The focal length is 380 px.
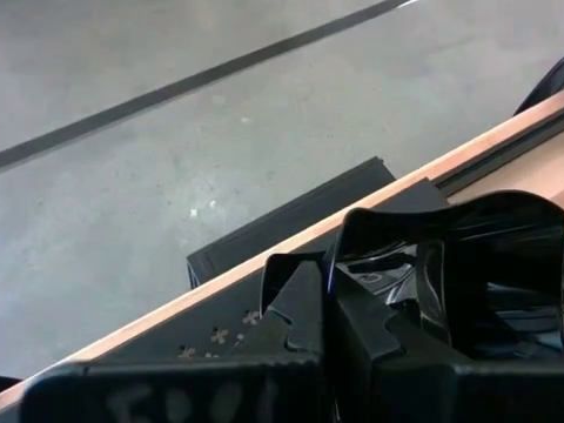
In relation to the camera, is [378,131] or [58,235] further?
[378,131]

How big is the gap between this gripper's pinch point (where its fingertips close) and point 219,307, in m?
0.08

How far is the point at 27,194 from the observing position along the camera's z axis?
1334 mm

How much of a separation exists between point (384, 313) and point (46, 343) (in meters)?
1.30

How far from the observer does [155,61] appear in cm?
163.2

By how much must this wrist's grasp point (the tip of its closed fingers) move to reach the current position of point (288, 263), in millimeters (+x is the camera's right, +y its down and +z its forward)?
(-10, 0, 36)

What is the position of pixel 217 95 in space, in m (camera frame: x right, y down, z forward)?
(-0.258, -0.467, 1.547)

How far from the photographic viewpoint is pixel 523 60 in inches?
64.78

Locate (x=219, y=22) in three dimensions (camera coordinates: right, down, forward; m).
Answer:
(-0.288, -0.864, 1.751)

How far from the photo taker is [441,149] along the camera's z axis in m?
1.42

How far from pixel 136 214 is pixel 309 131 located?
69.8 cm

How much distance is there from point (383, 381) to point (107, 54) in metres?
1.90

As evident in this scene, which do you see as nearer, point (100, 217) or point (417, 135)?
point (100, 217)

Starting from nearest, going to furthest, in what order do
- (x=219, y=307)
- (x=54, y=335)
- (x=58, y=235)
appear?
(x=219, y=307) → (x=54, y=335) → (x=58, y=235)

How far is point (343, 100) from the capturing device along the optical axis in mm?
1536

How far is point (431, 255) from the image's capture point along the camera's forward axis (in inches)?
4.93

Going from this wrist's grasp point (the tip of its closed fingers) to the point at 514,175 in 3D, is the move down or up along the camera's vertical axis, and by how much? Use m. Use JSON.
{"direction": "up", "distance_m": 0.057}

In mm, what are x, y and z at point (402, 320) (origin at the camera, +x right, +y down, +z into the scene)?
(23, 21, 72)

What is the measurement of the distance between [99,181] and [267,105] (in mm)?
690

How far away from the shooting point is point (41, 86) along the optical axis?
1566 mm

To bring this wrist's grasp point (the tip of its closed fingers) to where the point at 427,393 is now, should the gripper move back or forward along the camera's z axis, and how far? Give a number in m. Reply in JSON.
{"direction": "back", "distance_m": 0.065}

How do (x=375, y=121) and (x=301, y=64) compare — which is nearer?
(x=375, y=121)

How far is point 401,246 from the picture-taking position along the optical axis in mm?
119

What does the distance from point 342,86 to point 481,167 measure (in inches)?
50.69

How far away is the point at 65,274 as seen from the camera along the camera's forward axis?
1203 mm

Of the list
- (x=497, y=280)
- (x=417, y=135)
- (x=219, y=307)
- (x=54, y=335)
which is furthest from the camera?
(x=417, y=135)

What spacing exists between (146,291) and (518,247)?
1191 mm
